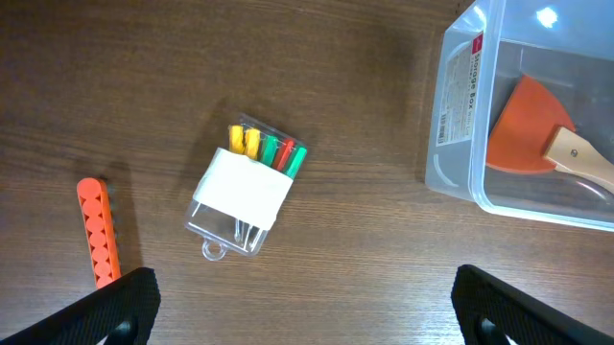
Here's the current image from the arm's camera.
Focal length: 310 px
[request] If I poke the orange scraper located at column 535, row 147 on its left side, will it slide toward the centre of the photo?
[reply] no
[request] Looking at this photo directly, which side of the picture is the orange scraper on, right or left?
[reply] right
